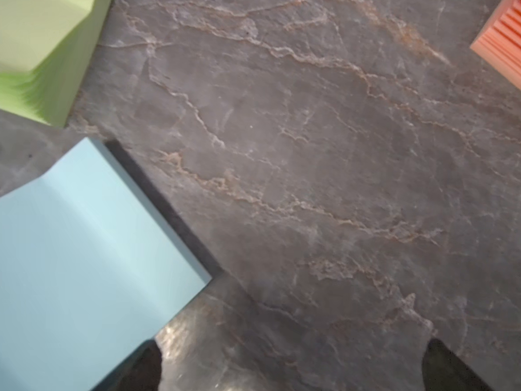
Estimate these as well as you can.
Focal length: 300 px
Answer true or false: in the wrist camera view, the gripper is to the right of the thick light blue paper block located at column 24, row 296. -> true
If the image gets a direction arrow showing which way the gripper must move to reach the thick light blue paper block located at column 24, row 296, does it point left or right? -> left
